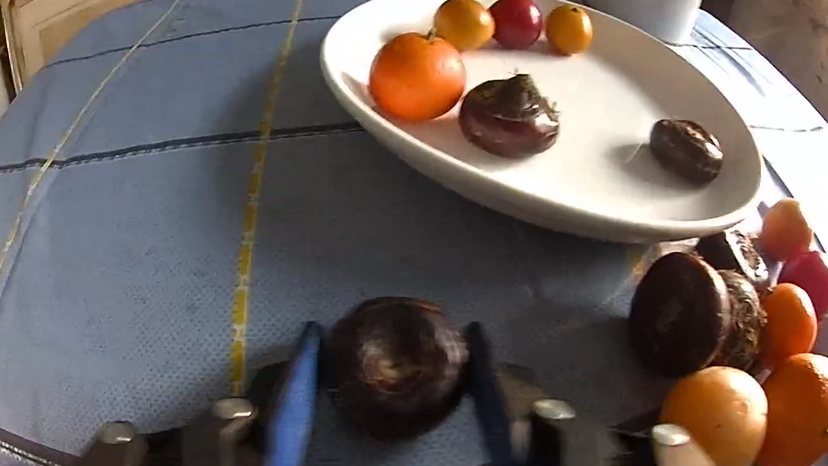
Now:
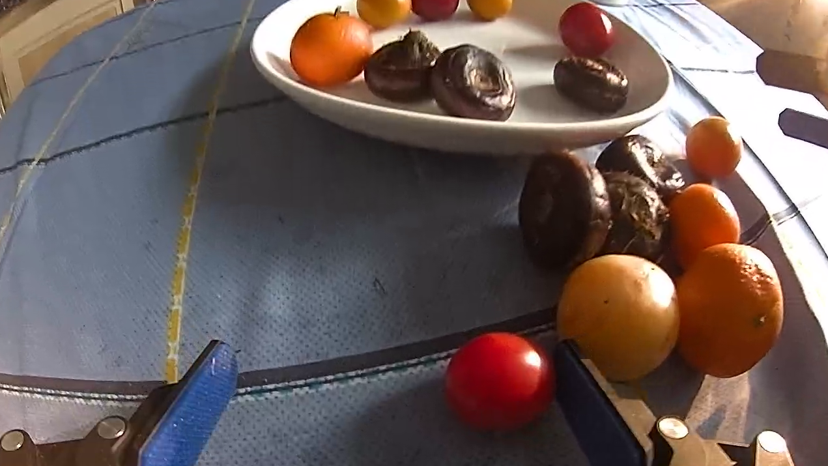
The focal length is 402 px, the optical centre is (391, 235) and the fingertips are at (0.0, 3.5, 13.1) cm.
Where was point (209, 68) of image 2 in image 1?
[257, 74]
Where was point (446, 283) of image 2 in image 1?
[555, 386]
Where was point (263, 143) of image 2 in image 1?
[333, 186]
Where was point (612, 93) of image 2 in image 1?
[711, 167]
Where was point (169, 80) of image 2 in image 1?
[210, 82]
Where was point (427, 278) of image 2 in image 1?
[536, 380]
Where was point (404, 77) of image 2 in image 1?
[510, 129]
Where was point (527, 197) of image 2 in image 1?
[644, 296]
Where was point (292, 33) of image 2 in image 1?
[373, 52]
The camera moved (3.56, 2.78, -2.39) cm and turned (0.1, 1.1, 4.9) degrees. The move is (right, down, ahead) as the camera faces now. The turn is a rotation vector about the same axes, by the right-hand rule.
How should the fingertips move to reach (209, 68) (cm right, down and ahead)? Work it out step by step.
Match in image 1: (257, 74)
Lens distortion: too large to triangulate
Depth: about 25.9 cm
Right of the camera: about -13.6 cm
Down from the camera: about -12.5 cm
From the fingertips = (right, down, depth) - fingertips = (-13.6, -12.5, 25.9) - (0.0, 3.5, 13.1) = (-13.6, -16.0, 12.8) cm
Between the fingers? no
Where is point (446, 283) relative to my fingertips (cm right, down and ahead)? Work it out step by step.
Match in image 1: (555, 386)
Lens distortion: too large to triangulate
Depth: about 14.1 cm
Right of the camera = (x - centre x) * depth / focal length = (446 - 391) * 14.1 / 402 = 1.9 cm
Down from the camera = (y - centre y) * depth / focal length = (283 - 235) * 14.1 / 402 = 1.7 cm
From the fingertips = (right, down, depth) - fingertips = (1.9, 1.7, 14.1) - (0.0, 3.5, 13.1) = (1.9, -1.8, 1.0) cm
Between the fingers? maybe
